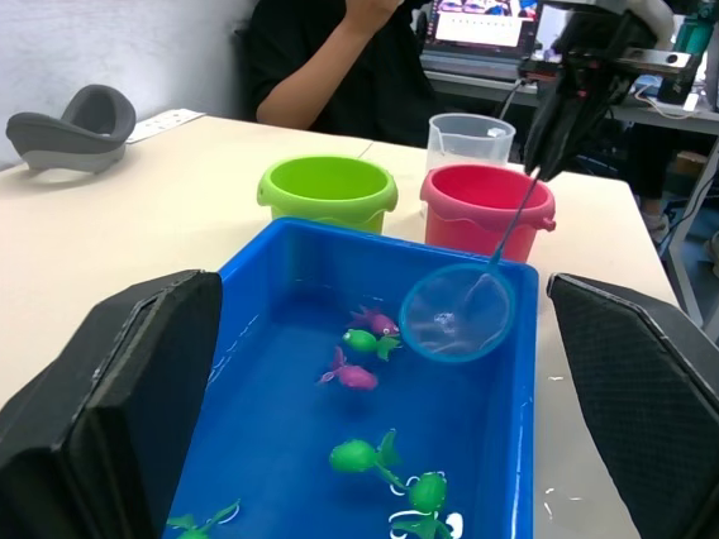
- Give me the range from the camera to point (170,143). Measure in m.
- Looks like 0.759 metres.
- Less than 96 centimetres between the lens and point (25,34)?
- yes
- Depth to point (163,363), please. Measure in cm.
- Its depth is about 6.8 centimetres.
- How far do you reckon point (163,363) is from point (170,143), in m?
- Best guess: 0.767 metres.
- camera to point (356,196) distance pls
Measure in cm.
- Somewhere near 47.6 centimetres.
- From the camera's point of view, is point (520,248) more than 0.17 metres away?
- yes
